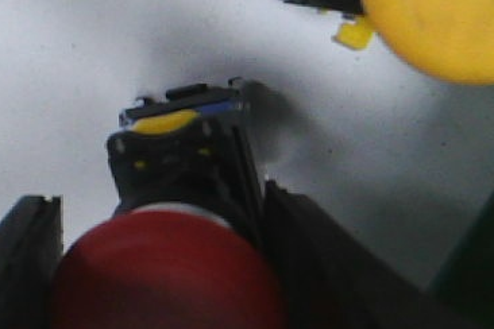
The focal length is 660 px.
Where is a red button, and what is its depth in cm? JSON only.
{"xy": [169, 308], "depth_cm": 10.3}
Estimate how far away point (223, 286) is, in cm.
10.2
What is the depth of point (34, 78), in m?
0.172
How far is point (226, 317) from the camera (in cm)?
10.3
